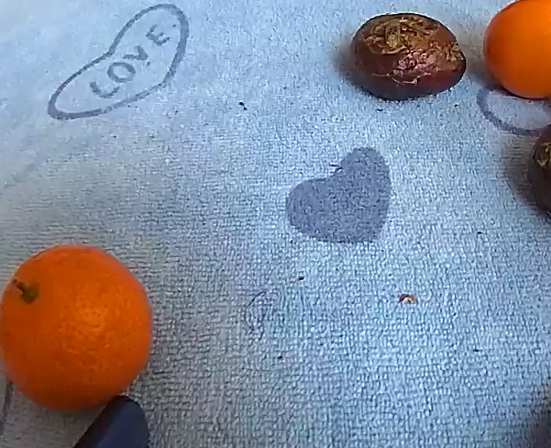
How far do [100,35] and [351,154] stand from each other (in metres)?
0.152

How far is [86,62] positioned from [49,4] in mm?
96

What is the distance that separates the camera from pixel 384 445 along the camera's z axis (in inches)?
3.95

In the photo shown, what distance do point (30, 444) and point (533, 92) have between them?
0.624 feet

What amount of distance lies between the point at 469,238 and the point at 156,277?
0.286 feet

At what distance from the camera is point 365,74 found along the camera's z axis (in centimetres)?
16.8

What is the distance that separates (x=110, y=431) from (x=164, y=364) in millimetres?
30

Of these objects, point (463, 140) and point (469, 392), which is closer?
point (469, 392)

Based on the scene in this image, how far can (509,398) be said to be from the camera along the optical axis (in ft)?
0.333

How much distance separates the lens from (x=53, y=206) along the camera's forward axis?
0.530 feet

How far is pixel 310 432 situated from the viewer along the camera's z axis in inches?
4.14

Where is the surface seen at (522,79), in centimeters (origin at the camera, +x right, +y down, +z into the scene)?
(8.4, -5.2, 15.6)

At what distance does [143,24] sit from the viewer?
229 millimetres

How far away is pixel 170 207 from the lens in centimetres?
15.3

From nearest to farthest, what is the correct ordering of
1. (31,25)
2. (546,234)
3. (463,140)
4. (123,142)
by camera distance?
(546,234) < (463,140) < (123,142) < (31,25)

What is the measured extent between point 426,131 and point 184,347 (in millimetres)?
101

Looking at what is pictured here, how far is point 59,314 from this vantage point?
0.100 metres

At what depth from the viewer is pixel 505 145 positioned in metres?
0.151

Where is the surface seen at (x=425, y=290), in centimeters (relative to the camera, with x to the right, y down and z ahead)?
(3.8, 1.7, 12.3)

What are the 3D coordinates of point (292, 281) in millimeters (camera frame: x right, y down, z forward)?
(4, 15, 131)

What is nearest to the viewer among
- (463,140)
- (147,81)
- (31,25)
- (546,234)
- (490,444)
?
(490,444)

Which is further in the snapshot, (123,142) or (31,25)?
(31,25)

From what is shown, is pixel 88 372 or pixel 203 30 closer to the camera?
pixel 88 372
